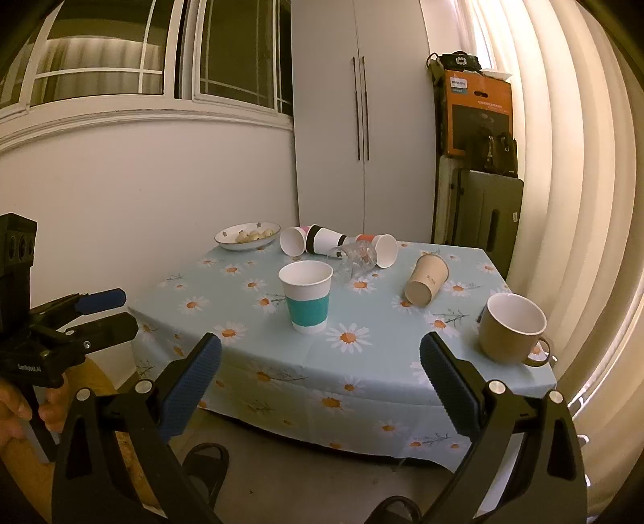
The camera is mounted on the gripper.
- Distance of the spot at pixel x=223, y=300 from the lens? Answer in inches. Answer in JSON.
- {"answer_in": 18}
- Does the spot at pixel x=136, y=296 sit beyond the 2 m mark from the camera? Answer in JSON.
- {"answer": false}
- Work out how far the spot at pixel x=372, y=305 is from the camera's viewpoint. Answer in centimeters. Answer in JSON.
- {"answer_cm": 42}
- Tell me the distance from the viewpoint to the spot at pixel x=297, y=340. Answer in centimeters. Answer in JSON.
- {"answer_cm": 35}
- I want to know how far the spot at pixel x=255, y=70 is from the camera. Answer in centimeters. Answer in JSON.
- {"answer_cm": 114}
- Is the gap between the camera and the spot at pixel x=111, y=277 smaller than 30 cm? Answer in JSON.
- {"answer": false}
